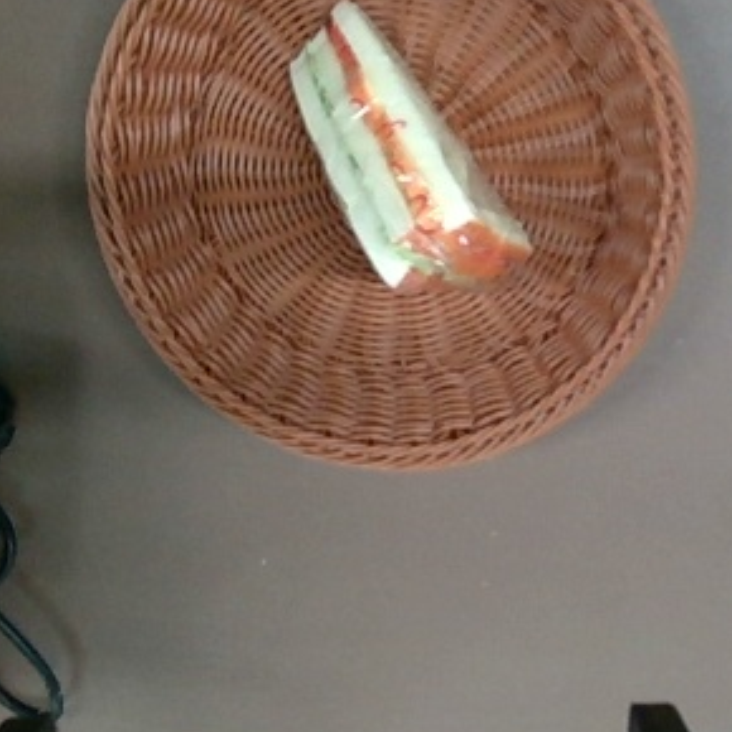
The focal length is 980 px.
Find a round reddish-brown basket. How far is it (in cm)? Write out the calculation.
Location: (526, 29)
Opposite edges: (89, 161), (692, 161)
Span in the image = 692 − 89 = 603 px
Actual span ≈ 29.0 cm
Depth = focal length × actual span / span in the image = 980 × 29.0 / 603 = 47.1 cm
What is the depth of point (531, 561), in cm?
59.3
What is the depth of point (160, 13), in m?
0.458
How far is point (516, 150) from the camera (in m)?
0.500
